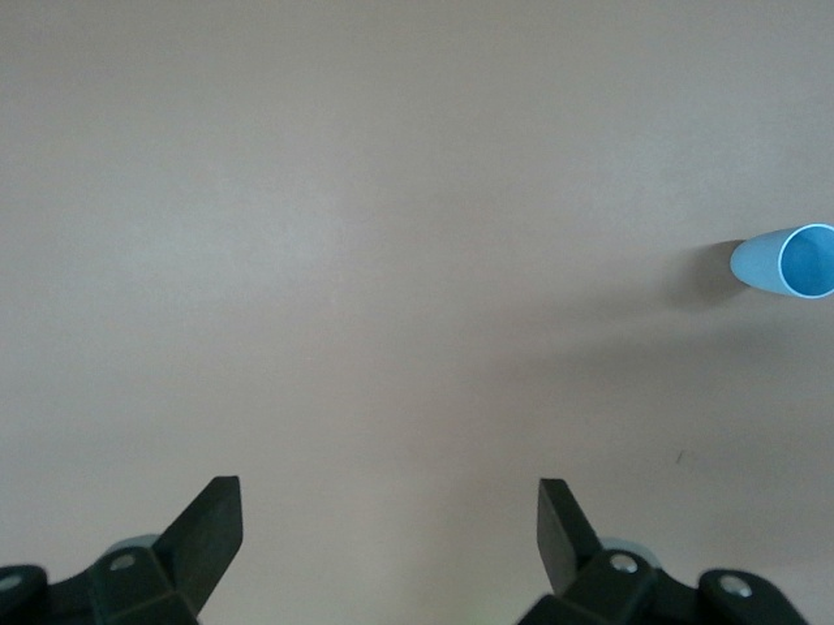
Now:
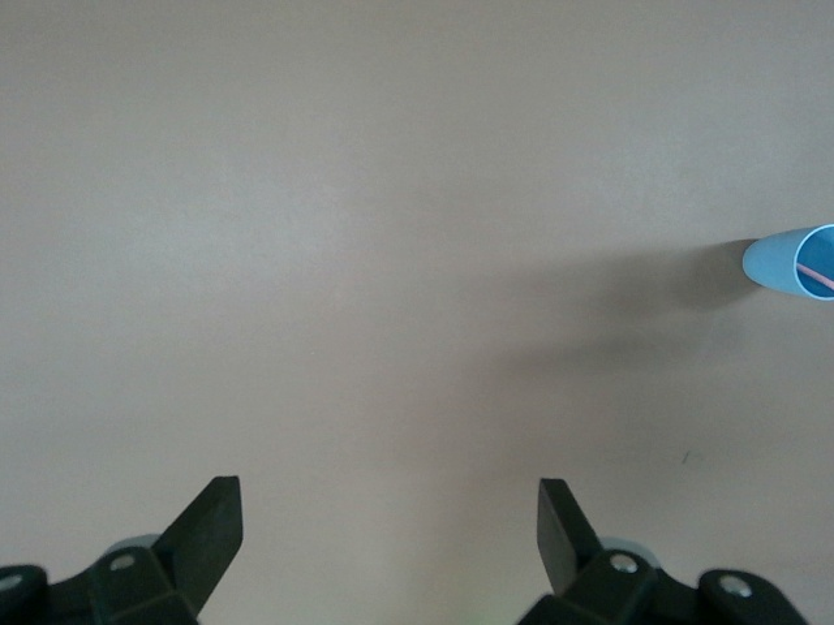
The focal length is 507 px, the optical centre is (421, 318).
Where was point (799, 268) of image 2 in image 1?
[784, 268]
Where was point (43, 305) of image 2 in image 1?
[46, 313]
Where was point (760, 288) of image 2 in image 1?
[747, 288]
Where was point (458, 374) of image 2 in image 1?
[452, 376]
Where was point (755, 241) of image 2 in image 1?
[742, 242]
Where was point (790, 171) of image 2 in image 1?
[774, 173]
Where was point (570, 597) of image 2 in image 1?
on the gripper
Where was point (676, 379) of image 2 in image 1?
[668, 379]
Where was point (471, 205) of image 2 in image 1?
[462, 210]
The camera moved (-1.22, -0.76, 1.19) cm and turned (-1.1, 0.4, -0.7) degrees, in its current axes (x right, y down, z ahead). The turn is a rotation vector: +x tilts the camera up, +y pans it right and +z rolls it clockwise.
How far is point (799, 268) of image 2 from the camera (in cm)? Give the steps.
Match in image 1: (784, 268)
Lens distortion: small
Corrected for the turn = (784, 268) rotated by (1.1, -0.4, 0.7) degrees = (780, 263)
Shift in x = 780 − 799 = -19 px
Pixels from centre = 780 − 421 = 359 px
Depth = (focal length × move right − pixels from centre × move ahead) ÷ shift = (507 × (-1.22) − 359 × 1.19) ÷ (-19) = (-618.54 − 427.21) ÷ (-19) = -1045.75 ÷ (-19) = 55.0 cm
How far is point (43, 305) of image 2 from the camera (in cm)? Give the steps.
Match in image 1: (46, 313)
Lens distortion: small
Corrected for the turn = (46, 313) rotated by (1.1, -0.4, 0.7) degrees = (40, 299)
Shift in y = 299 − 305 = -6 px, too small to triangulate
Depth ≈ 62.5 cm
